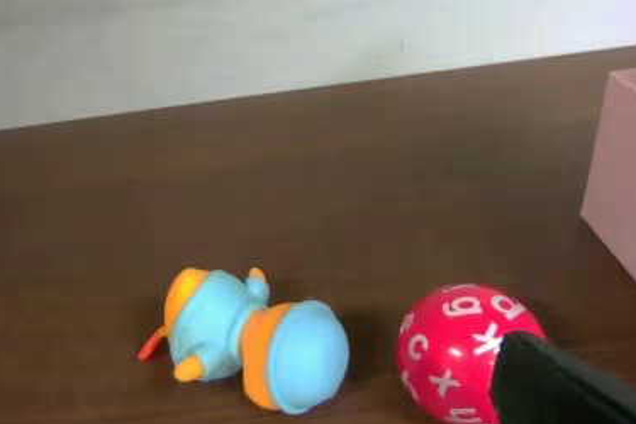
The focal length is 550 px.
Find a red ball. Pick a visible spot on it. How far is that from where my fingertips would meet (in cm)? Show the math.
Where the fingertips would meet: pixel (232, 364), depth ≈ 9.5 cm
Red ball: pixel (457, 326), depth ≈ 23.3 cm
Forward = object depth - fingertip depth = 23.3 - 9.5 = 13.8 cm
Right of the fingertips ≈ 9.4 cm
Down from the fingertips ≈ 3.3 cm
Distance = sqrt(forward^2 + right^2 + down^2) = sqrt(13.8^2 + 9.4^2 + 3.3^2) = 17.0 cm
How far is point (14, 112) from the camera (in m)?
0.641
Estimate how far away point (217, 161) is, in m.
0.505
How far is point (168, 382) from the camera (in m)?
0.303
